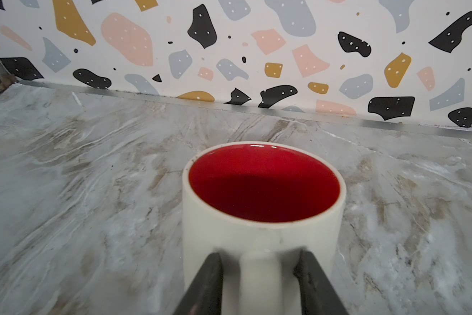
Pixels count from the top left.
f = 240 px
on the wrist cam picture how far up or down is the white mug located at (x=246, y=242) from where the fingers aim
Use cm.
Up 1.6 centimeters
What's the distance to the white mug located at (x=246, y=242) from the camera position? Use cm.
8.5 centimeters
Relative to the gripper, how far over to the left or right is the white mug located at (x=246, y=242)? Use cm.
Left 0.6 centimeters
